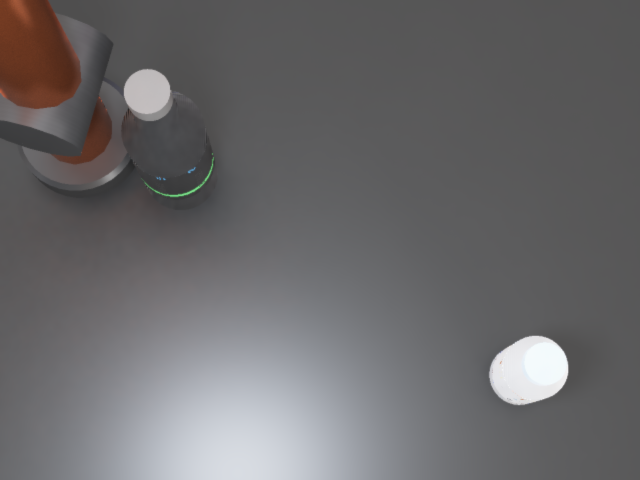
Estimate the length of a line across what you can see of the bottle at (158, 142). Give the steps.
True size ≈ 5.8 cm
Opposite edges: (130, 157), (203, 120)
Size in pixels = √((203 - 130)² + (157 - 120)²) = 82 px
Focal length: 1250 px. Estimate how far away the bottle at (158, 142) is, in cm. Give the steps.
Depth = focal length × true size / size in pixels = 1250 × 5.8 / 82 = 88.4 cm
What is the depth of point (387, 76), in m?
1.054
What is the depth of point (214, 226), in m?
1.029
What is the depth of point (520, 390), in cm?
92.5
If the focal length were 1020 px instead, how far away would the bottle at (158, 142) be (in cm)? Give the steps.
Depth = focal length × true size / size in pixels = 1020 × 5.8 / 82 = 72.1 cm
